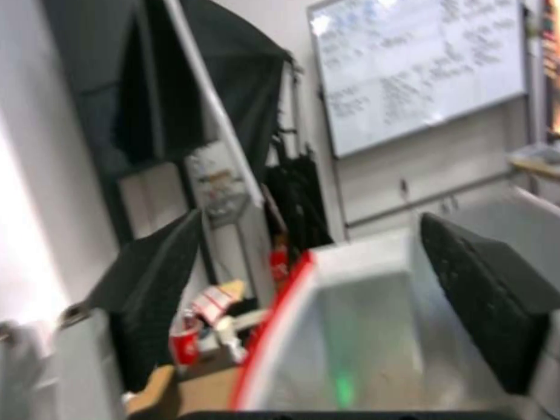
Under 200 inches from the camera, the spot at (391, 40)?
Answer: Yes
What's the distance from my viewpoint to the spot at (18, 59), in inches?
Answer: Maybe 26.6 inches.
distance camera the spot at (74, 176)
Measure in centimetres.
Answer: Approximately 76.7 centimetres.
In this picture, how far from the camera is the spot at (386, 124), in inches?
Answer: Around 92.4 inches.
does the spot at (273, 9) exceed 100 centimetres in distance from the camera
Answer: Yes
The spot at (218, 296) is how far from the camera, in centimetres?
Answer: Estimated at 127.0 centimetres.
